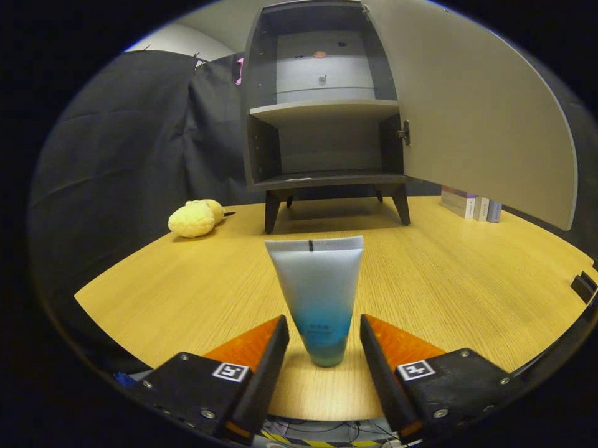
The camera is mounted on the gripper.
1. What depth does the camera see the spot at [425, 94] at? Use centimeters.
19.5 cm
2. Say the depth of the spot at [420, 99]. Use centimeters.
21.8 cm
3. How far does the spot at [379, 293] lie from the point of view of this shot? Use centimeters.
21.4 cm
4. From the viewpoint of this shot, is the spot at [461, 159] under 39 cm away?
yes
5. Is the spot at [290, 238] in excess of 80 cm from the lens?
no
